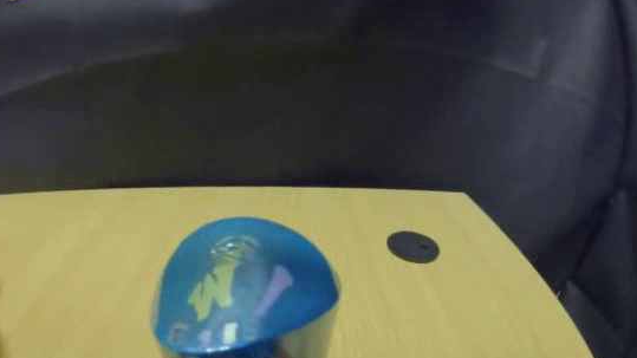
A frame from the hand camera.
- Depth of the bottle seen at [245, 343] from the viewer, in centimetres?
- 6.0 centimetres
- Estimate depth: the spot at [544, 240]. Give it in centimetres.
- 69.2 centimetres
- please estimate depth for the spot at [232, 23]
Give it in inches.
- 19.3 inches
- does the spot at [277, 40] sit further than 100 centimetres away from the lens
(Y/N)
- N
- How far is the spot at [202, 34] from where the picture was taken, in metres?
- 0.495 metres
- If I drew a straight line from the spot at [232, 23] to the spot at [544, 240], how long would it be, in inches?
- 27.7 inches
